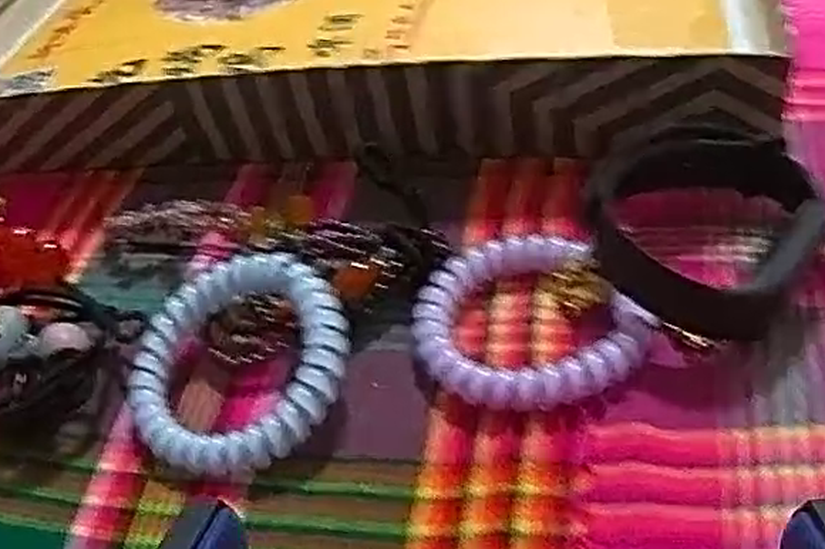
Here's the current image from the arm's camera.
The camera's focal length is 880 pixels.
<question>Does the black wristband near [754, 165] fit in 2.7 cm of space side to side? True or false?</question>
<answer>false</answer>
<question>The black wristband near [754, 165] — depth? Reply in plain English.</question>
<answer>The estimated depth of the black wristband near [754, 165] from the camera is 22.2 cm.</answer>
